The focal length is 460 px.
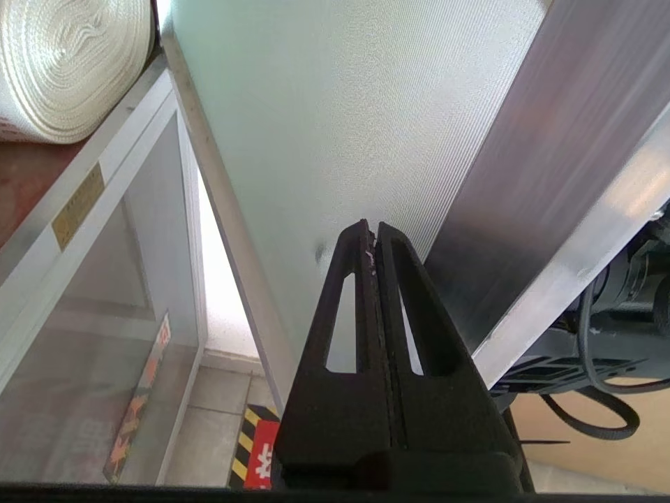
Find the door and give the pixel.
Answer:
(331,126)

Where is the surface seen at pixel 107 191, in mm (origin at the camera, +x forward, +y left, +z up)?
(487, 247, 65)

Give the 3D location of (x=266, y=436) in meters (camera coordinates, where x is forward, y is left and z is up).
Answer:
(1.245, 0.192, -0.512)

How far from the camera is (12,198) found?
39.2 cm

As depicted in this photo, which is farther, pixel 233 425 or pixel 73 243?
pixel 233 425

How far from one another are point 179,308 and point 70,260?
1.488 ft

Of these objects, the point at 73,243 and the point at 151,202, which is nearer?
the point at 73,243

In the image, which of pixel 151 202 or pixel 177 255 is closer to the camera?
pixel 151 202

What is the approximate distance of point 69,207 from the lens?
0.416 m

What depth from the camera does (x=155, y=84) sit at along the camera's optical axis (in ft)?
1.824

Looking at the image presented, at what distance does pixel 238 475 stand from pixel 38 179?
3.198 ft

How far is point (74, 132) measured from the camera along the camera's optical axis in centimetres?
44.6

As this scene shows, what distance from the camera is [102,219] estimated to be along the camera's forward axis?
0.489 m

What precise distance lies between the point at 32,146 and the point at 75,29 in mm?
119

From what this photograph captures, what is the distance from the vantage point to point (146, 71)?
0.565 meters

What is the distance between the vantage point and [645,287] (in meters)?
0.239

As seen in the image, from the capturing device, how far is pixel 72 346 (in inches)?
18.85

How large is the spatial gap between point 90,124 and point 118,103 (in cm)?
5.5
